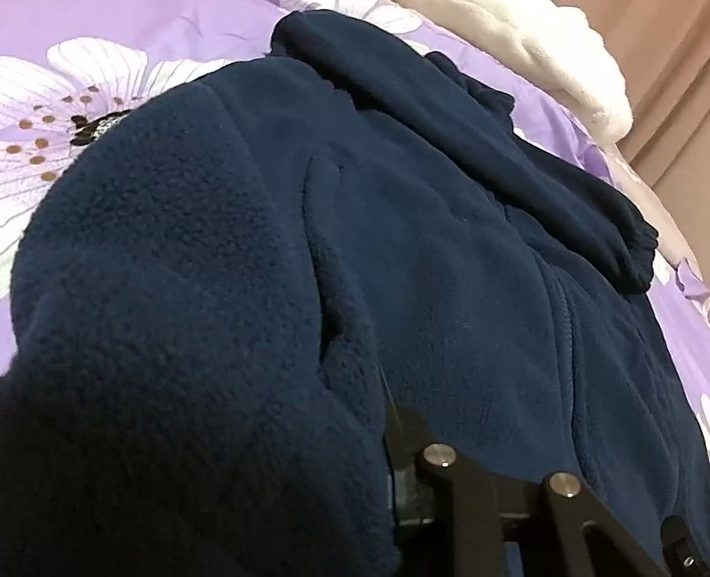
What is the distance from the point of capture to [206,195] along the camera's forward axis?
77mm

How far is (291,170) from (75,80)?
12.0 cm

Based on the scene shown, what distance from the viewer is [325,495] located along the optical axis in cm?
6.2

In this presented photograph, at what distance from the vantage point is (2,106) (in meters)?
0.113

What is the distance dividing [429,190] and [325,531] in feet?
0.562

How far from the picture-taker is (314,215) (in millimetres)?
138

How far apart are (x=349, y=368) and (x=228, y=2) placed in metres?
0.437

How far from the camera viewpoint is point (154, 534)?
0.150 ft

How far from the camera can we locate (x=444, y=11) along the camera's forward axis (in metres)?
0.535

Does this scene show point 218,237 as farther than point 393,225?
No

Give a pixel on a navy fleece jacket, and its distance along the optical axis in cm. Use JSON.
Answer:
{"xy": [445, 247], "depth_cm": 17.0}

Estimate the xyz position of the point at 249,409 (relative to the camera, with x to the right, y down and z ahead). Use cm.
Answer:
(-1.6, 1.8, 6.0)

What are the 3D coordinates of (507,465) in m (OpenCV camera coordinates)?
(0.051, 0.058, 0.122)

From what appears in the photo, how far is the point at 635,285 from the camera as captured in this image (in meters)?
0.282

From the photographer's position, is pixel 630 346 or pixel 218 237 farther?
pixel 630 346

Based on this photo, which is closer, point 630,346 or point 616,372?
point 616,372

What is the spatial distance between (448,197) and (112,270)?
18.3 centimetres

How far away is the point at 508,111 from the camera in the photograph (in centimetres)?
40.3
